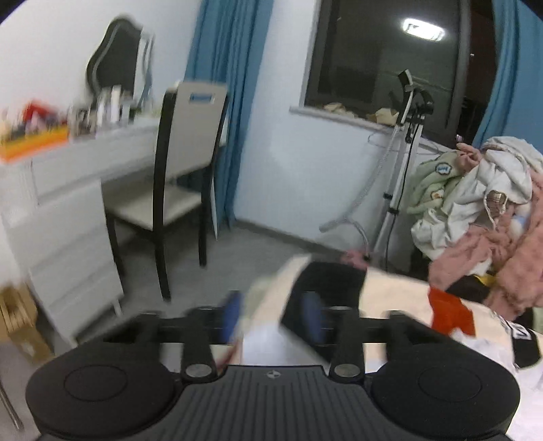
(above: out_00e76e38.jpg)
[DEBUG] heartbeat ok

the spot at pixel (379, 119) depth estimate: 119.5 cm.
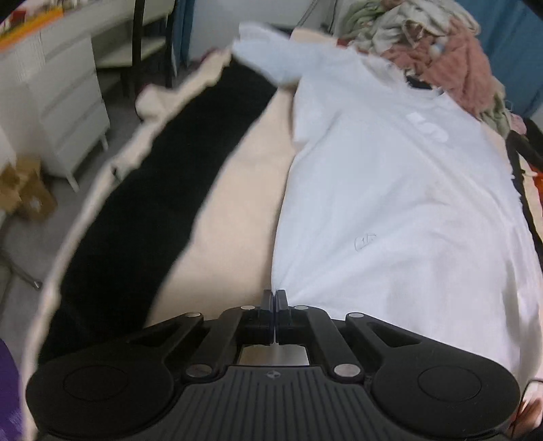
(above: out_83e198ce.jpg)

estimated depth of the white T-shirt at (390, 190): 25.8 cm.
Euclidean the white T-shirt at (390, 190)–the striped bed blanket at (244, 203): 16.2 cm.
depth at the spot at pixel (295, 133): 27.6 cm.
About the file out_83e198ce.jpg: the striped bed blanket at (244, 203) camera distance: 21.8 cm.
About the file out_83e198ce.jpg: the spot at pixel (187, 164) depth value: 21.9 cm.
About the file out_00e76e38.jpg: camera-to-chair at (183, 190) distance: 115.7 cm.
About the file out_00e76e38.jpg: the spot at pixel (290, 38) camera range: 115.5 cm.
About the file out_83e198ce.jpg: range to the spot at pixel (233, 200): 21.6 cm.
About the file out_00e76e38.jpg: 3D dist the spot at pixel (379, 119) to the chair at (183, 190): 109.3 cm.
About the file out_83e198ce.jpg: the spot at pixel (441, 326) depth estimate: 18.8 cm.
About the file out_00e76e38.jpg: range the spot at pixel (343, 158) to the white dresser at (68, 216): 131.2 cm.
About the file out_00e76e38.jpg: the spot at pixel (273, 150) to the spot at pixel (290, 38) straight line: 72.7 cm.
